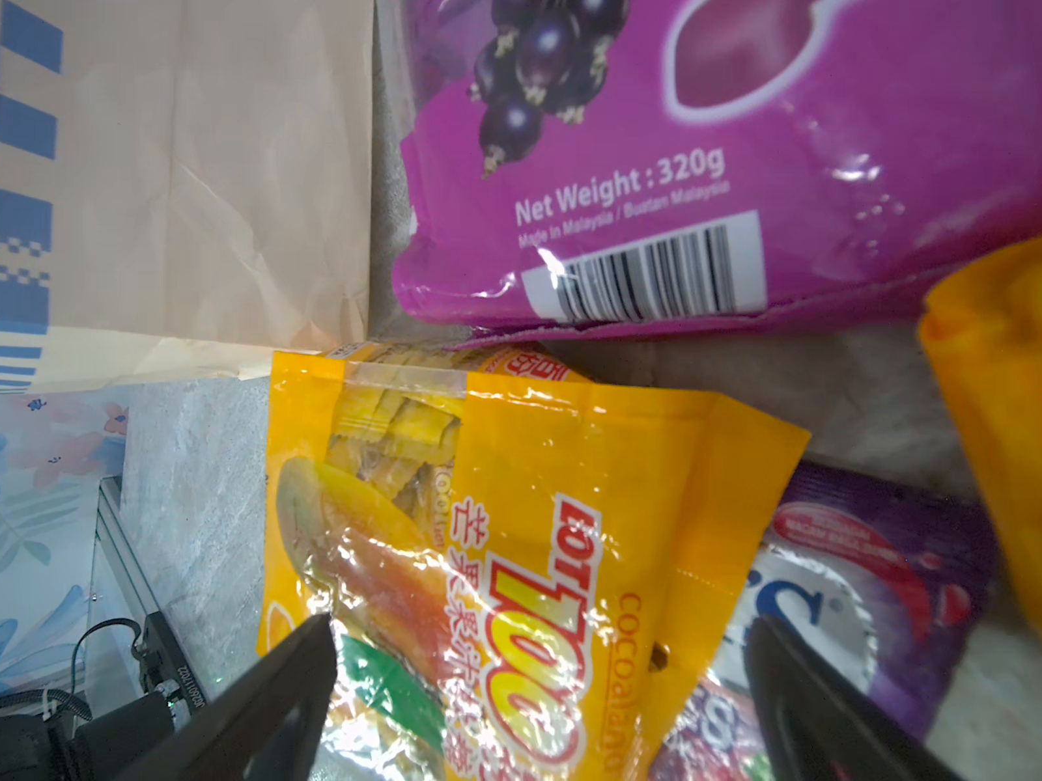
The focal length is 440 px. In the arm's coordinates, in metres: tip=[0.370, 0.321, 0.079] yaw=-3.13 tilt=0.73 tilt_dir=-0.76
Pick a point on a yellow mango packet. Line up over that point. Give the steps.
Yellow mango packet: at (525, 515)
Spot straight below the gripper: (569, 624)
Error right in the image ≈ -0.011 m
Error up in the image ≈ 0.022 m
Image right, in the arm's axes = (cos(yaw), sin(yaw)) = (cos(-3.13), sin(-3.13)) = (-1.000, -0.012)
Image up, in the arm's axes = (-sin(yaw), cos(yaw)) = (0.012, -1.000)
Move = error right × image right + error up × image up = -0.011 × (-1.000, -0.012) + 0.022 × (0.012, -1.000) = (0.011, -0.022) m
Goal = tip + move = (0.370, 0.321) + (0.011, -0.022) = (0.381, 0.299) m
Length of the move = √(0.011² + (-0.022)²) = 0.025 m
Already lined up (within 0.02 m)? 0.025 ≥ 0.02, so no
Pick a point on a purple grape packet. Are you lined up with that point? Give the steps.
Purple grape packet: at (749, 154)
Spot straight below the gripper: (569, 624)
Error right in the image ≈ 0.040 m
Error up in the image ≈ 0.089 m
Image right, in the arm's axes = (cos(yaw), sin(yaw)) = (cos(-3.13), sin(-3.13)) = (-1.000, -0.012)
Image up, in the arm's axes = (-sin(yaw), cos(yaw)) = (0.012, -1.000)
Move = error right × image right + error up × image up = 0.040 × (-1.000, -0.012) + 0.089 × (0.012, -1.000) = (-0.039, -0.089) m
Goal = tip + move = (0.370, 0.321) + (-0.039, -0.089) = (0.331, 0.232) m
Length of the move = √((-0.039)² + (-0.089)²) = 0.097 m
Lined up (within 0.02 m)? 0.097 ≥ 0.02, so no
